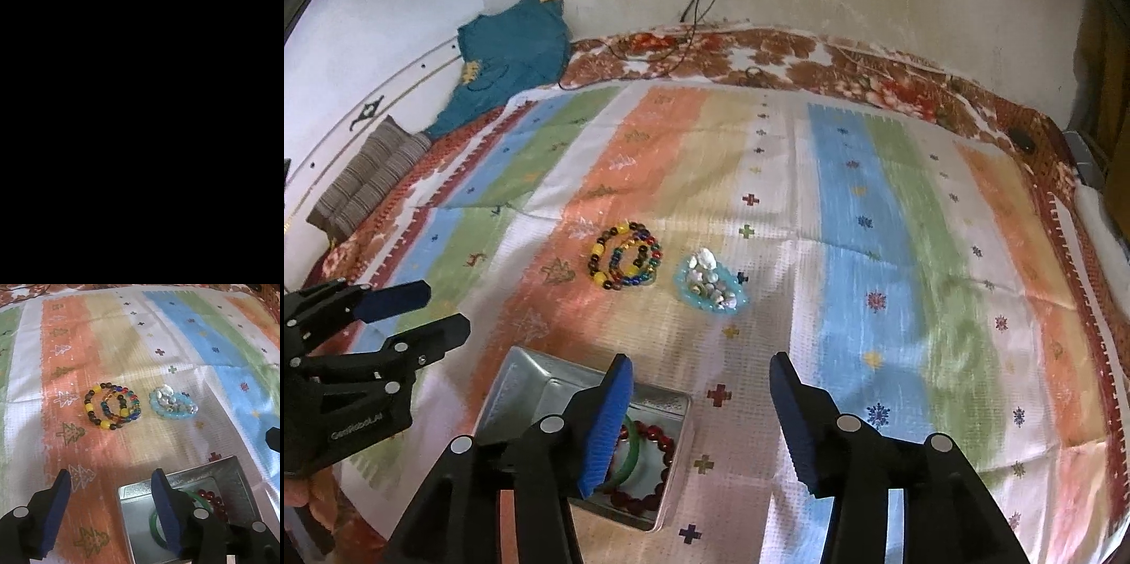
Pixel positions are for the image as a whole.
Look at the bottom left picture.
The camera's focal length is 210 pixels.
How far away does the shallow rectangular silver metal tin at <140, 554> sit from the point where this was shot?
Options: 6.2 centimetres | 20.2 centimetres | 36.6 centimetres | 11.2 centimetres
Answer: 20.2 centimetres
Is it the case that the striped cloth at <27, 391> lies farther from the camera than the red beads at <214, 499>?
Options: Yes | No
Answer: Yes
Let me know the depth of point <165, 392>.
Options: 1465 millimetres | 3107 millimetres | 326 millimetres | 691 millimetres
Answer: 326 millimetres
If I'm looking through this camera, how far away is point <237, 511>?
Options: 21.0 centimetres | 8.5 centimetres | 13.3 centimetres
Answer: 21.0 centimetres
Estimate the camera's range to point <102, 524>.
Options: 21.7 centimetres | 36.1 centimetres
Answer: 21.7 centimetres
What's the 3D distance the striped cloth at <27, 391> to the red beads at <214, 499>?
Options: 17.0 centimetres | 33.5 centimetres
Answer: 33.5 centimetres
